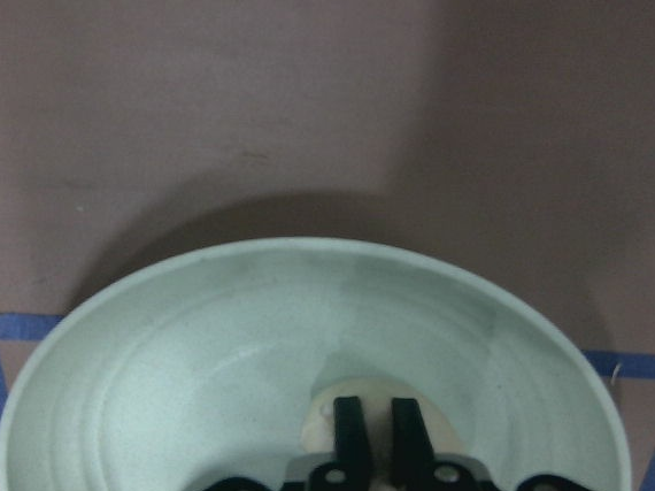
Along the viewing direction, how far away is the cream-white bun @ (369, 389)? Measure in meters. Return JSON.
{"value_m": 0.169}
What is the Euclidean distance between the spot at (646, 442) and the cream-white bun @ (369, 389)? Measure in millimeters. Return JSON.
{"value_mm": 103}
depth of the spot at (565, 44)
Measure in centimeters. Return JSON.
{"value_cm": 13.5}
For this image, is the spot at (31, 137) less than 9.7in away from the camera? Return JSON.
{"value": true}
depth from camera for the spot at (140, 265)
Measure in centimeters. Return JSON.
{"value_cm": 16.5}
